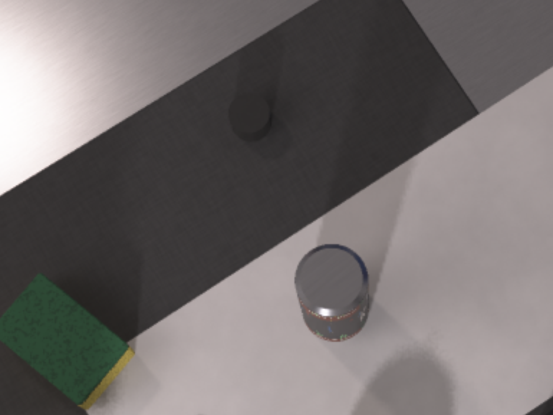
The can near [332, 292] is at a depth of 1.2m.
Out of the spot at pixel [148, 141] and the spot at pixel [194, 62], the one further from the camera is the spot at pixel [194, 62].
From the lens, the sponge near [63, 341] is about 1.3m away.
